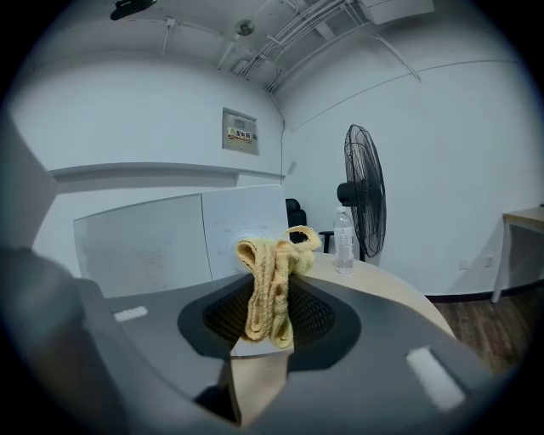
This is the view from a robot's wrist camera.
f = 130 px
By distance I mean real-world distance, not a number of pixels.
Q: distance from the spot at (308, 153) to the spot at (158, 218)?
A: 64.7in
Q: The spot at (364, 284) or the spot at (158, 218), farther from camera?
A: the spot at (364, 284)
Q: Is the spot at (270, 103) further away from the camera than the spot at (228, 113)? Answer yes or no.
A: yes
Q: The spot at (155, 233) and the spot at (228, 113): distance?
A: 65.2in
